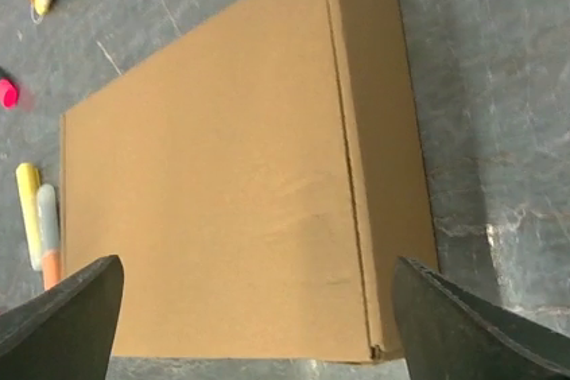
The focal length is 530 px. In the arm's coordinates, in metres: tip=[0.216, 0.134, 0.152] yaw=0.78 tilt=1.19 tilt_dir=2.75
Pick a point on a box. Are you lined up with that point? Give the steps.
Box: pixel (248, 169)
Spot straight below the gripper: (459, 272)
Error right in the picture ≈ -0.075 m
Error up in the picture ≈ 0.050 m
Picture right, in the arm's axes = (cos(yaw), sin(yaw)) = (cos(0.78), sin(0.78)) = (0.711, 0.703)
Picture up, in the arm's axes = (-sin(yaw), cos(yaw)) = (-0.703, 0.711)
Move = error right × picture right + error up × picture up = -0.075 × (0.711, 0.703) + 0.050 × (-0.703, 0.711) = (-0.088, -0.017) m
Target = tip + move = (0.216, 0.134) + (-0.088, -0.017) = (0.128, 0.117) m
Length of the move = √((-0.088)² + (-0.017)²) = 0.090 m
Lined up (within 0.02 m)? 0.090 ≥ 0.02, so no
